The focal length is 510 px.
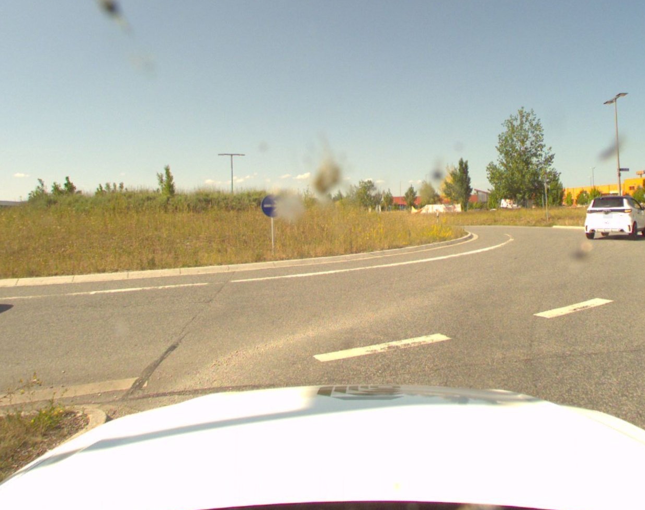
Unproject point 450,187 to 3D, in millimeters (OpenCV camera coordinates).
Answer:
(16687, -8675, 64262)

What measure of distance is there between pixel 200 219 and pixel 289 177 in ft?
15.9

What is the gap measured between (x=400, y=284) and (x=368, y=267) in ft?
6.83

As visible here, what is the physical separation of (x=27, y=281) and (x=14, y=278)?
357 mm

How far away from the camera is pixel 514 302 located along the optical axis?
6.80m

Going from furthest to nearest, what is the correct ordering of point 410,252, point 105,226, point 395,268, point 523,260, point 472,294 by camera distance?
point 105,226
point 410,252
point 523,260
point 395,268
point 472,294

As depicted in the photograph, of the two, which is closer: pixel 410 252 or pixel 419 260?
pixel 419 260

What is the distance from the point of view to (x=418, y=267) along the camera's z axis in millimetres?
10679

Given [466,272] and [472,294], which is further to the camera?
[466,272]

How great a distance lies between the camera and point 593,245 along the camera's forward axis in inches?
565

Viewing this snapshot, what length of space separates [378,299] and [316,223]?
9.30 metres

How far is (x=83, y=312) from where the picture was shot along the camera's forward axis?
7.46 meters

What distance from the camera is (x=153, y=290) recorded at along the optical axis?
29.2 ft

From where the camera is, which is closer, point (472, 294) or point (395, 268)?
point (472, 294)

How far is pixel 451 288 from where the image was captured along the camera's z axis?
819 cm

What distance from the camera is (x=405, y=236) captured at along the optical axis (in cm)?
1577

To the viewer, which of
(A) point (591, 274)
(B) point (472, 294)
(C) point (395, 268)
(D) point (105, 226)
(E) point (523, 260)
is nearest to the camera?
(B) point (472, 294)

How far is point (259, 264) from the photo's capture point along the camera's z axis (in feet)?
37.7

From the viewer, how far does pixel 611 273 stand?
8987 mm

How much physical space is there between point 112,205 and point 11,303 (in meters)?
9.55

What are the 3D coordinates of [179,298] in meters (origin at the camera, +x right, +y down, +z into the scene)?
(-2.21, 0.63, 8.19)

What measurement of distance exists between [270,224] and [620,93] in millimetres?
20546

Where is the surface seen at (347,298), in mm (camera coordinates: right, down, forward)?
(389, 618, 7727)
